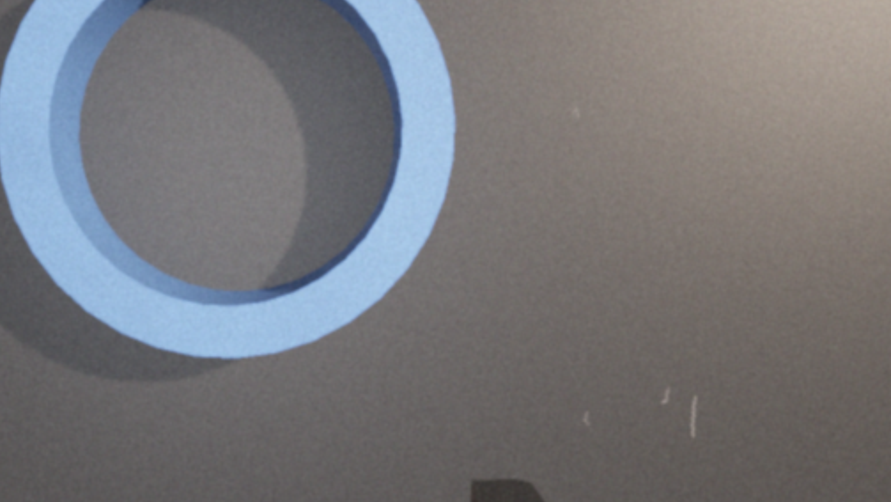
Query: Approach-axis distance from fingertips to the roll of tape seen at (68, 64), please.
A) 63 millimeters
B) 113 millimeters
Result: B
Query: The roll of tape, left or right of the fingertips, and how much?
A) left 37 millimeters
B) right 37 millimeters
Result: A
